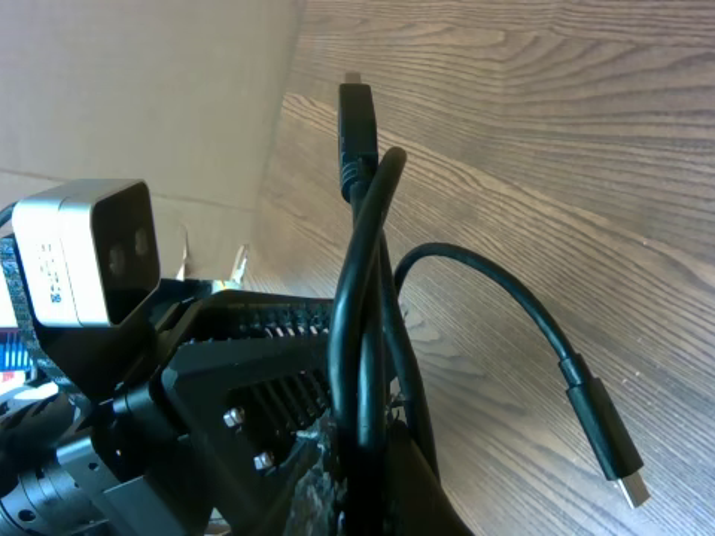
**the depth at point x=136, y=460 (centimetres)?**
roughly 16.0 cm

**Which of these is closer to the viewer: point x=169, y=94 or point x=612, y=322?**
point x=612, y=322

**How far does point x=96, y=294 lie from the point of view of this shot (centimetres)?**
roughly 15.4 cm

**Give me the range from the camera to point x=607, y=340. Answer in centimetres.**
roughly 33.4 cm

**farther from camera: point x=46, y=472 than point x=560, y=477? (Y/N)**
N

